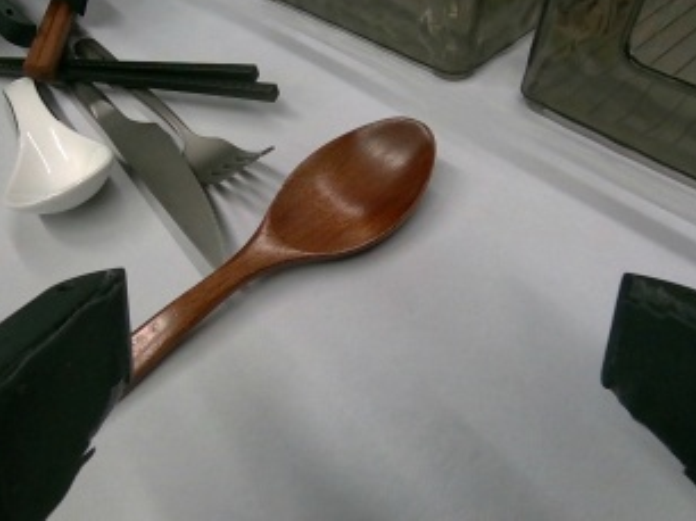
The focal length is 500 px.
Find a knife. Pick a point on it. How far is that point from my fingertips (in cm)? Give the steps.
Where the fingertips would meet: pixel (354, 277), depth ≈ 11.2 cm
Knife: pixel (144, 142), depth ≈ 21.1 cm
Forward = object depth − fingertip depth = 21.1 − 11.2 = 9.9 cm
Right of the fingertips ≈ -8.2 cm
Down from the fingertips ≈ -5.2 cm
Distance = √(forward² + right² + down²) = √(9.9² + (-8.2)² + (-5.2)²) = 13.9 cm
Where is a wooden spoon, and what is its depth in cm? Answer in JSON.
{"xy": [351, 192], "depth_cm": 16.7}
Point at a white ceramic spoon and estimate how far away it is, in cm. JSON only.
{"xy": [62, 162], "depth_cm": 19.3}
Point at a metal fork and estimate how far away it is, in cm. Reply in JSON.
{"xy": [217, 160], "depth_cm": 20.0}
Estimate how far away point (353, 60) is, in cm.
23.8
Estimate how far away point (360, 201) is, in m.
0.166
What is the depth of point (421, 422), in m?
0.130
